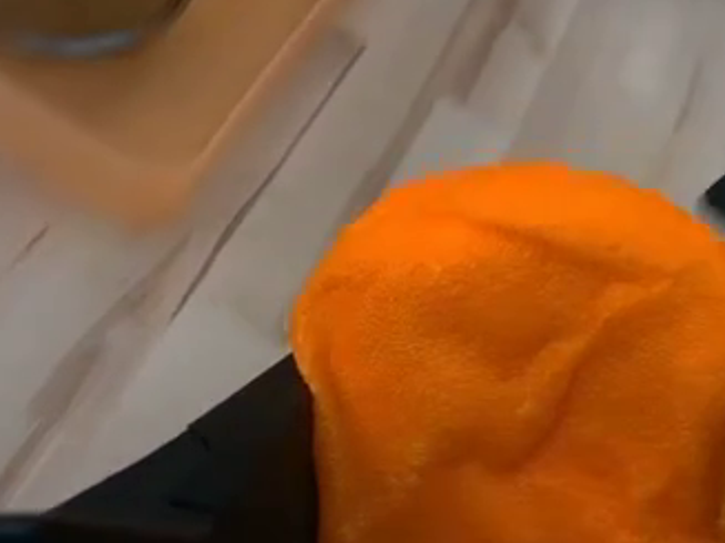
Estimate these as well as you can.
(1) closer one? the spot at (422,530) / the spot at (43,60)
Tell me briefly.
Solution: Going with the spot at (422,530).
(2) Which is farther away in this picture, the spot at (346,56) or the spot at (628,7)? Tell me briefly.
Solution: The spot at (628,7), by depth.
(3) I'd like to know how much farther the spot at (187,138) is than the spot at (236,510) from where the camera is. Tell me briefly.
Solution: 24 centimeters behind.
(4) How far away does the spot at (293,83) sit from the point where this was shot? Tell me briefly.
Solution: Close to 34 centimeters.
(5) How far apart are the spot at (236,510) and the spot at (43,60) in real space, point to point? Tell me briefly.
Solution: About 28 centimeters apart.
